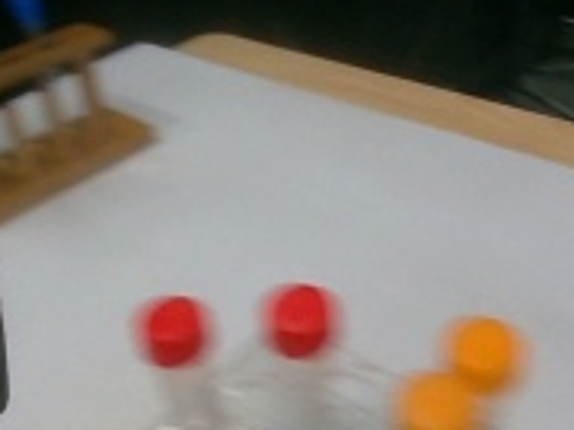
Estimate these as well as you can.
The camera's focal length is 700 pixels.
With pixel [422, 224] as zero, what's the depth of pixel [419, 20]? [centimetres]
128.6cm
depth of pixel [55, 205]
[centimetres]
48.2cm
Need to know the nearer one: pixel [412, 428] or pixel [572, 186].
pixel [412, 428]
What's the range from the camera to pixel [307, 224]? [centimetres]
44.2cm
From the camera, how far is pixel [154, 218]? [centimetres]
46.1cm
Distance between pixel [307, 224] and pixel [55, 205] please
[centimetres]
18.0cm
